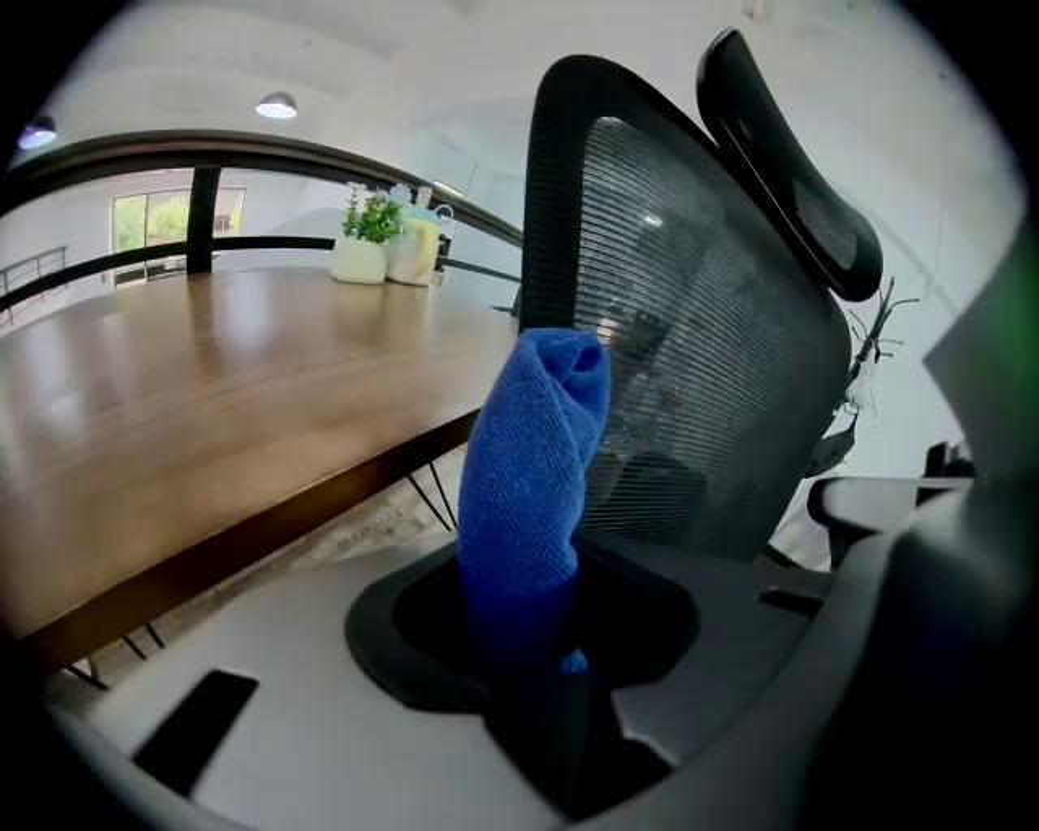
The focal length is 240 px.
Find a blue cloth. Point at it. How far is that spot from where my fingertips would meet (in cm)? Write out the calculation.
Where the fingertips would meet: at (534, 525), depth ≈ 11.0 cm
Blue cloth: at (543, 416), depth ≈ 7.9 cm
Forward = object depth − fingertip depth = 7.9 − 11.0 = -3.1 cm
Right of the fingertips ≈ 0.0 cm
Down from the fingertips ≈ -5.2 cm
Straight-line distance = √(forward² + right² + down²) = √((-3.1)² + 0.0² + (-5.2)²) = 6.1 cm
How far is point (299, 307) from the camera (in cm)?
22.1
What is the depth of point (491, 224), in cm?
86.0
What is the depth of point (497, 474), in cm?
7.4
